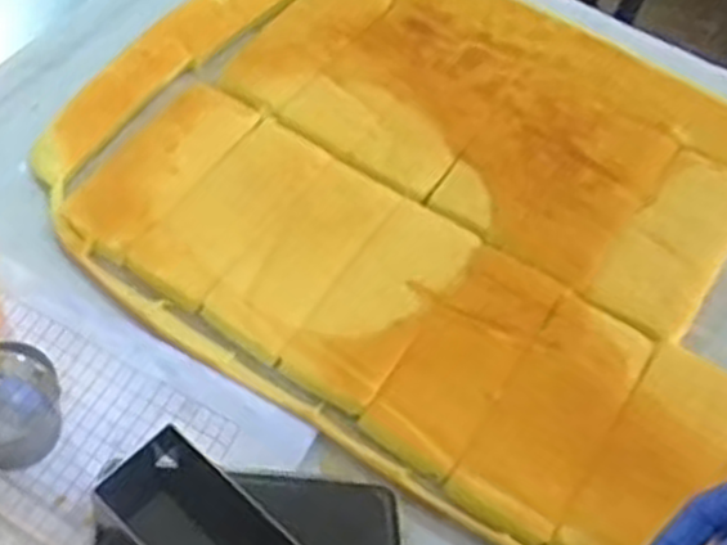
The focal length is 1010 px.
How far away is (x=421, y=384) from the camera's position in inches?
24.15

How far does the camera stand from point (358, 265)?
65.4cm

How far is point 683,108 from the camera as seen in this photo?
769 millimetres

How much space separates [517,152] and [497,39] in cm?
11.4

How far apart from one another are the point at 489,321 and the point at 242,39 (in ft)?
0.925

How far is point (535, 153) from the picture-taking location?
0.719 meters

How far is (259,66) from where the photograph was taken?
2.418ft

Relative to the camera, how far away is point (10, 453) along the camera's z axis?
0.546m

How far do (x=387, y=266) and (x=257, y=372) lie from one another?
11.0 centimetres

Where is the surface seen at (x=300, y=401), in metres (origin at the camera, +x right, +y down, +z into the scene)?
(-0.040, 0.075, 0.604)

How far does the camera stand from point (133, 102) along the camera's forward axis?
700mm

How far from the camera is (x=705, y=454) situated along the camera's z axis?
0.620 m

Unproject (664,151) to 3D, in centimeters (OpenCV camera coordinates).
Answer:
(19.1, -8.3, 74.8)

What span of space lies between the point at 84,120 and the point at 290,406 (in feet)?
0.783

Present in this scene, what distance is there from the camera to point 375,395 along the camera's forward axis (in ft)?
1.979

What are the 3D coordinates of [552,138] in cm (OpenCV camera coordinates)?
(11.8, -9.1, 72.8)
